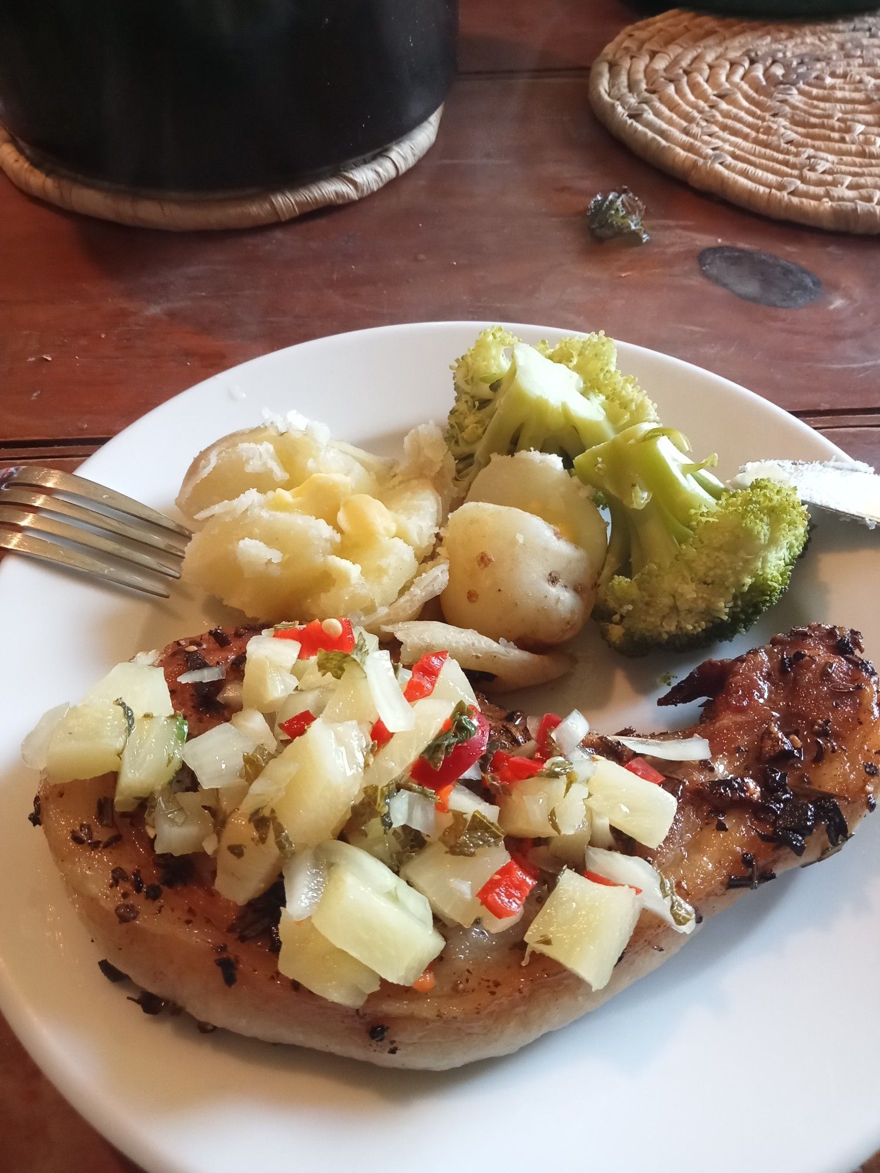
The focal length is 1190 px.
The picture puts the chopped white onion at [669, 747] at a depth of 26 centimeters.
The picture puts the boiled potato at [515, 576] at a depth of 29 centimeters.
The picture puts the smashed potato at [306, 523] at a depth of 29 centimeters.
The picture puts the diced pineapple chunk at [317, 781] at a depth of 23 centimeters.
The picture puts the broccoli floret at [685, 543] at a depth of 30 centimeters.
